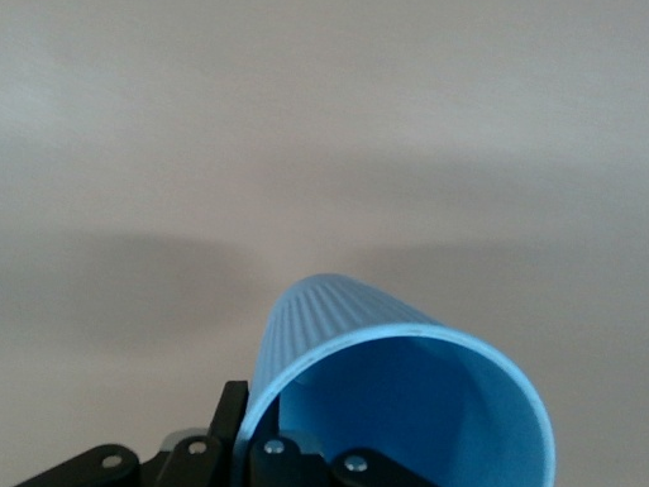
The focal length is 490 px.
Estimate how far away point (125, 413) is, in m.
0.33
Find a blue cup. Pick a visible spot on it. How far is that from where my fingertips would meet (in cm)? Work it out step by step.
Where the fingertips would meet: at (248, 429), depth ~ 16.4 cm
Blue cup: at (361, 371), depth ~ 24.6 cm
Forward = object depth - fingertip depth = 24.6 - 16.4 = 8.2 cm
Right of the fingertips ~ 5.1 cm
Down from the fingertips ~ 0.1 cm
Total distance = sqrt(forward**2 + right**2 + down**2) = sqrt(8.2**2 + 5.1**2 + 0.1**2) = 9.7 cm
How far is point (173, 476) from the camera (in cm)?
10.3
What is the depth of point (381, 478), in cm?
10.4
